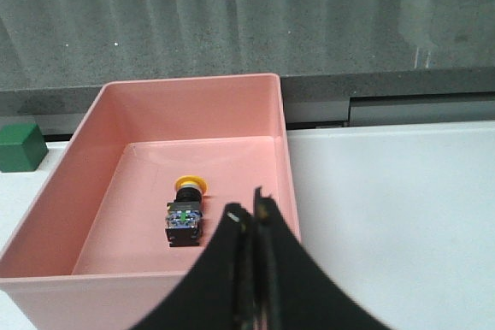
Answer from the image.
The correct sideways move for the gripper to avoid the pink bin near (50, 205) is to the right.
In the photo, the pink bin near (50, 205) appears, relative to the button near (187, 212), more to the left.
